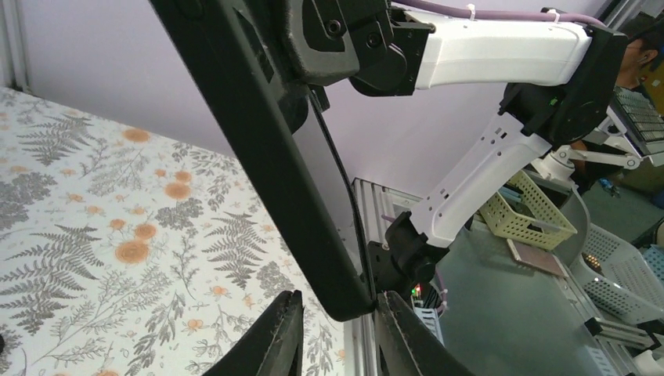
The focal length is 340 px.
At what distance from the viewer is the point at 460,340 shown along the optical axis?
0.559 meters

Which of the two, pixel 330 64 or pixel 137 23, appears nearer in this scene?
pixel 330 64

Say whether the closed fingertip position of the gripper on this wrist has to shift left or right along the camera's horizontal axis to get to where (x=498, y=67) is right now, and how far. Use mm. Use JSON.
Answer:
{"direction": "right", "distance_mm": 150}

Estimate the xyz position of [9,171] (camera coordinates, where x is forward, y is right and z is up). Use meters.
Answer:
(0.493, -0.477, 0.022)

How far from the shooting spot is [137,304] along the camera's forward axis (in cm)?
41.7

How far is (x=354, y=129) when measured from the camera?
757 mm

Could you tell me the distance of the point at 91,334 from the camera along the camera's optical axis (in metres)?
0.374

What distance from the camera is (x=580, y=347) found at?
657mm

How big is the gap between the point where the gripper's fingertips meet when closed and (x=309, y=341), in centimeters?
41.0

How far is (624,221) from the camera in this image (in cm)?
353.5

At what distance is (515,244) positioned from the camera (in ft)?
2.768

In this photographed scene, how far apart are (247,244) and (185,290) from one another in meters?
0.126

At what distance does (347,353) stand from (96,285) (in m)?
0.336

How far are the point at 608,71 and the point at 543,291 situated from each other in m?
0.588

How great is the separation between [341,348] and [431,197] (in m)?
0.248

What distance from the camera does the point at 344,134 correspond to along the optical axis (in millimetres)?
764

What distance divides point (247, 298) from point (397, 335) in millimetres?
453

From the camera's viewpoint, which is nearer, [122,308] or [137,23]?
[122,308]

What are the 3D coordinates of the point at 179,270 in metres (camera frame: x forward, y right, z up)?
(0.474, -0.216, -0.117)

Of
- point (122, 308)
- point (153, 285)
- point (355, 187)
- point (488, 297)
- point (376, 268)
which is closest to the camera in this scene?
point (122, 308)

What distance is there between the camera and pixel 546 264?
836 mm

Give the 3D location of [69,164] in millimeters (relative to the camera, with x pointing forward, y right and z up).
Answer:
(545, -429, 37)

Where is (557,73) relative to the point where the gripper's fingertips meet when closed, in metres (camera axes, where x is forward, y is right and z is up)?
(0.235, 0.218, 0.146)

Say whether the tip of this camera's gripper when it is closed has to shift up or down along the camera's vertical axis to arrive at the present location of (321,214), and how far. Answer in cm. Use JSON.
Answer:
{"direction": "up", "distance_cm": 2.9}

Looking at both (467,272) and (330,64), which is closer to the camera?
(330,64)

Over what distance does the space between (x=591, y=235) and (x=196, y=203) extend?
1265mm

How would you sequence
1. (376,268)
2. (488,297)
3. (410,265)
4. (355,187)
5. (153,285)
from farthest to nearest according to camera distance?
1. (355,187)
2. (488,297)
3. (376,268)
4. (410,265)
5. (153,285)
